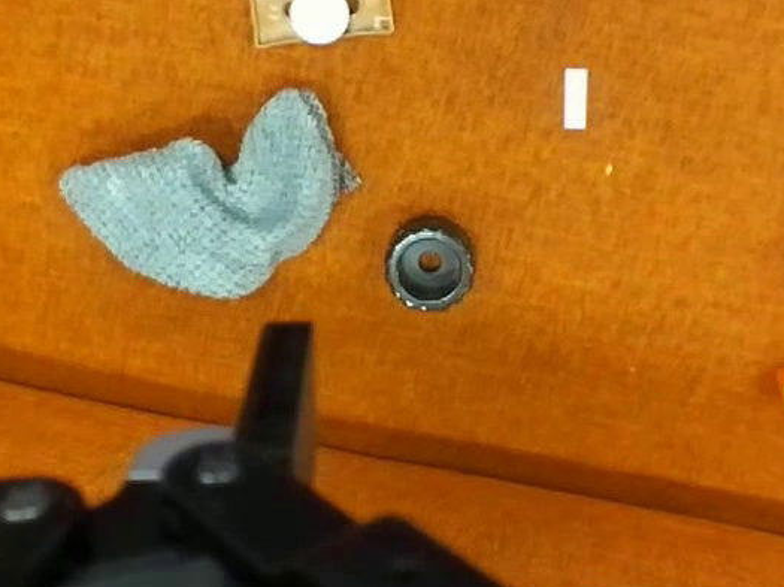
Query: Measure longest side of the grey cloth. (Unit: centimeters) Roughly is fine. Reply in plain English.
Result: The maximum extent of the grey cloth is roughly 16 cm.
Query: Kindly provide the distance between the white strip near (574, 99) and the grey cloth near (206, 202). (Unit: centimeters) Roughly is fine. Reply in plain English.
Result: The vector from the white strip to the grey cloth has a length of 25 cm.
Query: width of the grey cloth in centimeters? Roughly is fine. Reply in plain English.
Result: The span of the grey cloth from edge to edge is 11 cm.
Query: What distance is the white knob from the camera at in centimeters? Roughly is fine. Reply in plain English.
Result: The white knob sits 71 cm from the camera.
Query: How far does the camera sit from the grey cloth in centimeters? Roughly is fine. Reply in plain English.
Result: Relative to the camera, the grey cloth sits at a depth of 69 cm.
